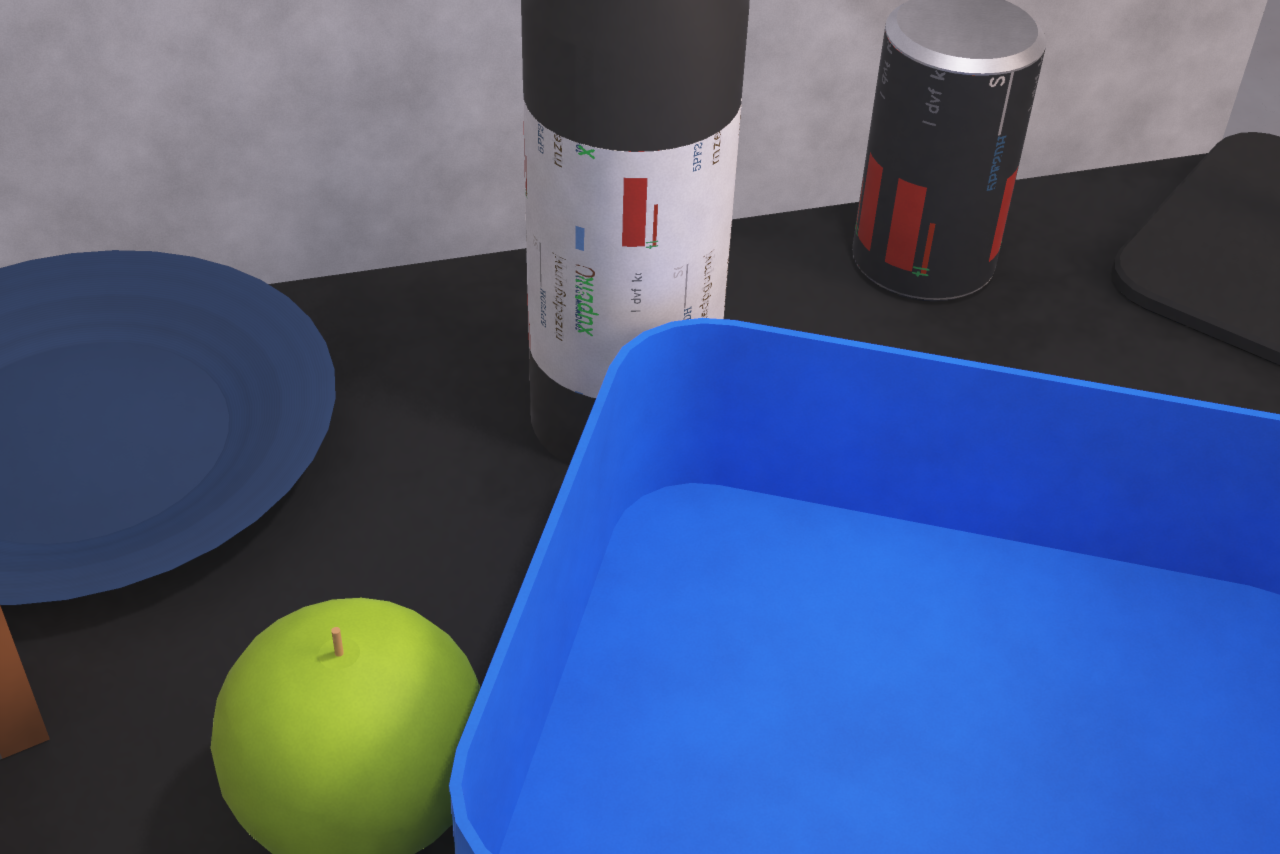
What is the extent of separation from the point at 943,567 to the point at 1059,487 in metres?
0.051

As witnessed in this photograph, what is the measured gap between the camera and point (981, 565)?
586 millimetres

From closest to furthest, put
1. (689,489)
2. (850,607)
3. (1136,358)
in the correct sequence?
(850,607) < (689,489) < (1136,358)

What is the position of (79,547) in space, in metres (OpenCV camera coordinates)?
(-0.205, 0.044, 0.575)

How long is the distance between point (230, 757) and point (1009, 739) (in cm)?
25.4

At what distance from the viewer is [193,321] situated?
0.666 metres

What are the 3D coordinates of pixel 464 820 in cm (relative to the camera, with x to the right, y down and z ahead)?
(-4.5, 10.2, 40.6)

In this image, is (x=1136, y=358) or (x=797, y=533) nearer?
(x=797, y=533)

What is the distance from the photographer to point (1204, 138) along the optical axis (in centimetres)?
110.4

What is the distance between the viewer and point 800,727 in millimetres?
529

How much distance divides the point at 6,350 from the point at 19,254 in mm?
281

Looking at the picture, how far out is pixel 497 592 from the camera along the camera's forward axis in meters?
0.573

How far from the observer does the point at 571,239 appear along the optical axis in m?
0.549

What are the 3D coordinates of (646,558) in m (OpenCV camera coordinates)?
(0.002, 0.049, 0.583)

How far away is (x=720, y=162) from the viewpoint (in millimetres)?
539

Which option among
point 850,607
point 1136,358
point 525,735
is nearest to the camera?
point 525,735

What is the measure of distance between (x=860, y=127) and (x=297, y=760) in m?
0.686

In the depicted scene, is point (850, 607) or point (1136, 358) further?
point (1136, 358)

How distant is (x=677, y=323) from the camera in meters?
0.559

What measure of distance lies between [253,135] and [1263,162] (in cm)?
54.6

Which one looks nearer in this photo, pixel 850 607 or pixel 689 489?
pixel 850 607

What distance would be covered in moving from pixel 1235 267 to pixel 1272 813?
0.969ft

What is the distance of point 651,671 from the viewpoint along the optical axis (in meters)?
0.544
